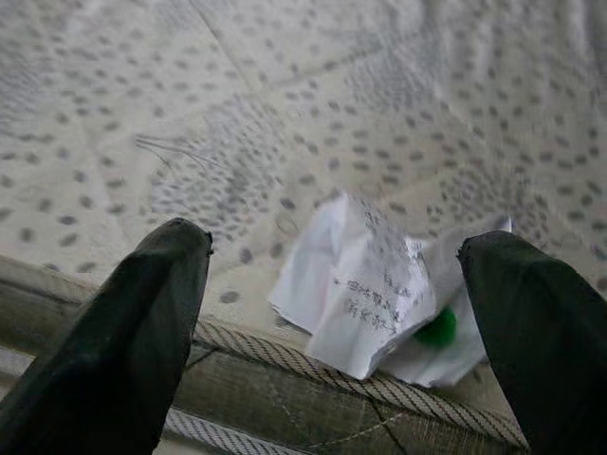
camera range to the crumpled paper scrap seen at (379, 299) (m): 0.153
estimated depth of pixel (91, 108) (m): 0.229
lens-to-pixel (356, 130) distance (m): 0.223
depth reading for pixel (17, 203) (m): 0.197
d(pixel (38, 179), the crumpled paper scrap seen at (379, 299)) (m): 0.185
